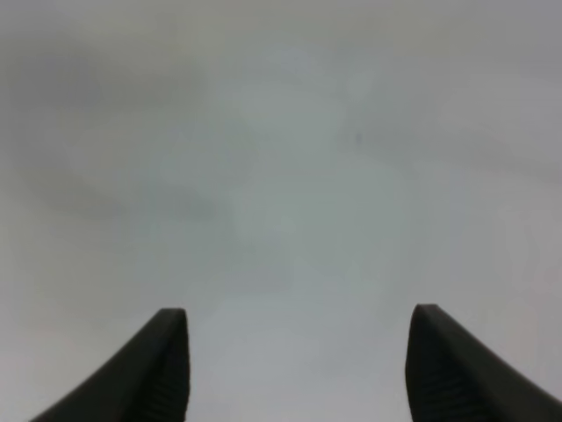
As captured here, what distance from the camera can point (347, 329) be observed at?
0.579 feet

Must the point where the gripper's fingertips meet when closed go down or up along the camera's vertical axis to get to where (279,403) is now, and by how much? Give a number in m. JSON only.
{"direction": "down", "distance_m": 0.035}

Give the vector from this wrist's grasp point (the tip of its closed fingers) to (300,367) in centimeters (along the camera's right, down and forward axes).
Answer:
(0.2, 2.2, 5.7)

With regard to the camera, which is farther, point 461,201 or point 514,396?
point 461,201

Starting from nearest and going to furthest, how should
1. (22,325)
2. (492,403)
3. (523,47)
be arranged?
1. (492,403)
2. (523,47)
3. (22,325)

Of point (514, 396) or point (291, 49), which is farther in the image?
point (291, 49)

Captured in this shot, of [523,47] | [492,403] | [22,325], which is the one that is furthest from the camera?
[22,325]

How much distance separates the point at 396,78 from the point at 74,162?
4.64 inches

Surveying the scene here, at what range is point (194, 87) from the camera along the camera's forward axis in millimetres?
184

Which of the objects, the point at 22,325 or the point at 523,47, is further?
the point at 22,325

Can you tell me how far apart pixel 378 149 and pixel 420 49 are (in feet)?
0.108

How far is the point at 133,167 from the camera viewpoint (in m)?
0.191

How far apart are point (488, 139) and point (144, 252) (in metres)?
0.122

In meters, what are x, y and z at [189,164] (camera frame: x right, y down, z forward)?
(-0.034, -0.017, 0.186)

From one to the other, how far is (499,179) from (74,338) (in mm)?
159

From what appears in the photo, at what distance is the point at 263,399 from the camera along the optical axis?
18.4cm

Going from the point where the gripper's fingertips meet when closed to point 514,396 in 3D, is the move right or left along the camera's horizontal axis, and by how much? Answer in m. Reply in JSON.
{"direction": "right", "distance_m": 0.032}

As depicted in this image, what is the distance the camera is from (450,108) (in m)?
0.165

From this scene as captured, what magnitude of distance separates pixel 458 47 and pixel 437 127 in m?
0.025

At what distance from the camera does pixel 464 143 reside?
0.542 ft

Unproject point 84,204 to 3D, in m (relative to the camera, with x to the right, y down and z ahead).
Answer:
(-0.073, -0.004, 0.196)

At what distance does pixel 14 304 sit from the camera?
20.5 centimetres

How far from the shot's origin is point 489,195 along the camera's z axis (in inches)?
6.48

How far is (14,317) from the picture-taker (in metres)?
0.205

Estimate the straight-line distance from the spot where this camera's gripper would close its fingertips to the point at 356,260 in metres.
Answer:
0.057

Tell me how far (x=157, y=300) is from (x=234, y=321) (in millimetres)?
30

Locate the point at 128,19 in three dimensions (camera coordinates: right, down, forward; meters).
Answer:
(-0.055, -0.068, 0.188)
